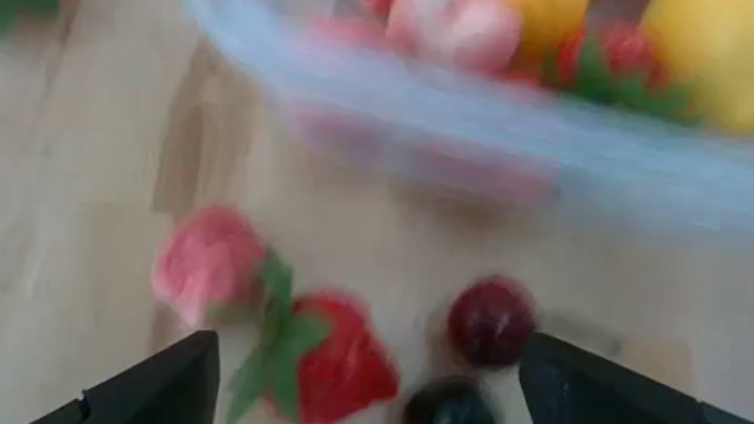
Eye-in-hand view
Which half of the frame is the worse place to drop a tool that must not touch the pink berry, right or left?

left

Using only one horizontal arrow key, which one, right or left, walks a crosshair from the dark red cherry at (490,320) onto the pink berry?

left

